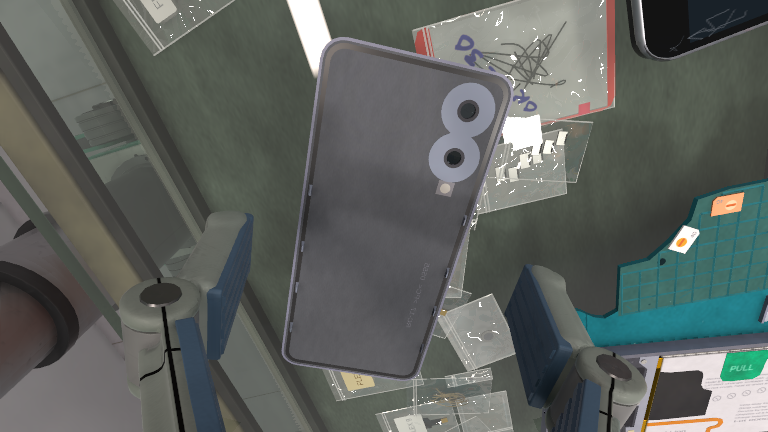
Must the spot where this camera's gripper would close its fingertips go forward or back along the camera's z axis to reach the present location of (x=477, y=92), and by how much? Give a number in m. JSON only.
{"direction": "forward", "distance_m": 0.020}

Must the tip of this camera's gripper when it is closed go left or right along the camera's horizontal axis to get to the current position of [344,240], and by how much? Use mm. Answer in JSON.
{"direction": "left", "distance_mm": 19}

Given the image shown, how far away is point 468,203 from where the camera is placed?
0.165 m

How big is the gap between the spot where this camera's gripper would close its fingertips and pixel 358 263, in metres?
0.054

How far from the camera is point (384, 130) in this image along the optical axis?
0.152 meters

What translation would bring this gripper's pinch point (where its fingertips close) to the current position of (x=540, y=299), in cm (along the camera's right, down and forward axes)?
(4.6, 0.4, -1.4)

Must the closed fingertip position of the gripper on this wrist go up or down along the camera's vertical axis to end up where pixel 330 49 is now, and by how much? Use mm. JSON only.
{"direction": "up", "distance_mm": 82}

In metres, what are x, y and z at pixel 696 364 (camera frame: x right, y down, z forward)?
(0.162, 0.077, 0.195)

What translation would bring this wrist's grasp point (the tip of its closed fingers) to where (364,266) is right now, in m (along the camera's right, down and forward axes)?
(-0.010, 0.003, 0.053)

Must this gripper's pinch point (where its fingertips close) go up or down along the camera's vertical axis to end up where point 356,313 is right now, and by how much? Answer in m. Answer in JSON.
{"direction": "down", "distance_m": 0.029}

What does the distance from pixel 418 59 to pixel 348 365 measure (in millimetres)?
157

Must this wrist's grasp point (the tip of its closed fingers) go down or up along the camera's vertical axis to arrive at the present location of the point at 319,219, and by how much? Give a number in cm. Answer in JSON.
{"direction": "up", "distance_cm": 1.9}

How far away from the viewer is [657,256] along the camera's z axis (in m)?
0.176

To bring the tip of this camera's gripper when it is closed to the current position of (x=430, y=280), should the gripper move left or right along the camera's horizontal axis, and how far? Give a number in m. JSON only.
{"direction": "right", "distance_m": 0.022}

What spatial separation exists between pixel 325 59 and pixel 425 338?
142 mm

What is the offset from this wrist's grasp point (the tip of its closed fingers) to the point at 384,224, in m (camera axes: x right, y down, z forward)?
(-0.001, -0.017, 0.044)

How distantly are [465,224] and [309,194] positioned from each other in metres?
0.070

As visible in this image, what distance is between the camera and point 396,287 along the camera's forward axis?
7.22 inches

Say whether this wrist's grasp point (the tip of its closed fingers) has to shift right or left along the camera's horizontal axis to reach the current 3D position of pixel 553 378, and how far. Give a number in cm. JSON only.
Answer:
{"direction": "right", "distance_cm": 4.3}

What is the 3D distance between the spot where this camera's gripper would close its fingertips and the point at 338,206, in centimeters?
5.2
